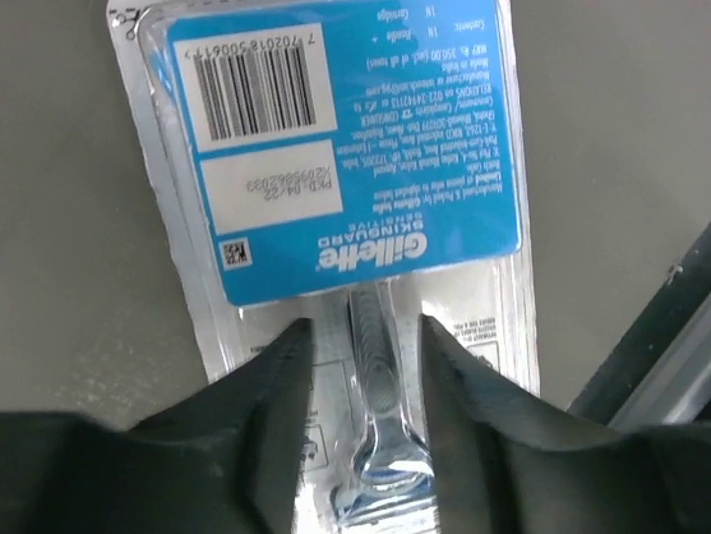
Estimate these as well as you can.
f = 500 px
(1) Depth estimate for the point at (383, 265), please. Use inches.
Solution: 5.1 inches
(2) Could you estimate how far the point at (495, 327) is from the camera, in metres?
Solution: 0.156 metres
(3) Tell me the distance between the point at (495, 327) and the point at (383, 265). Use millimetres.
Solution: 50 millimetres
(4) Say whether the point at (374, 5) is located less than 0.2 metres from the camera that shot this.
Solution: Yes
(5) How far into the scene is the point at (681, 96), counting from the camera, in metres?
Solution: 0.154 metres
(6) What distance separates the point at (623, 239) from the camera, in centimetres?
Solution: 16.5 centimetres
